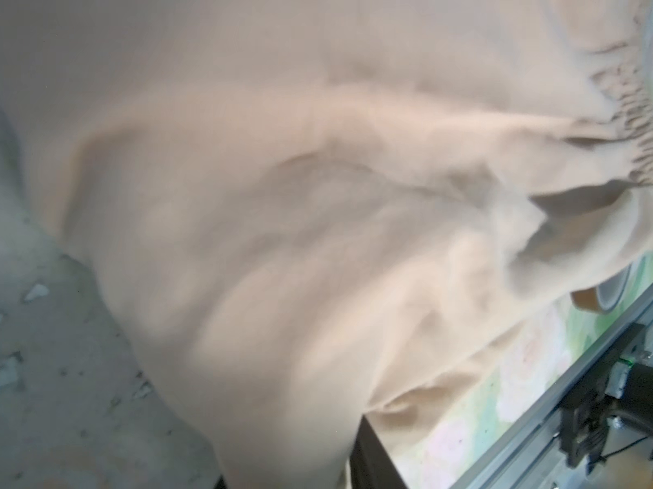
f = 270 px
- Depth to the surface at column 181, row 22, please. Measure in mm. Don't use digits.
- sixty-four millimetres
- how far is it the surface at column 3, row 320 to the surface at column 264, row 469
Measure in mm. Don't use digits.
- seventy millimetres
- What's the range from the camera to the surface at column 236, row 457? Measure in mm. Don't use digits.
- sixty-two millimetres
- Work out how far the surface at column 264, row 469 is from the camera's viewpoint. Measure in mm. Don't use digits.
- sixty-one millimetres
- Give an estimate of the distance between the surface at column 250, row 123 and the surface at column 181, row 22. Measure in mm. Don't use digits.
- twenty-five millimetres
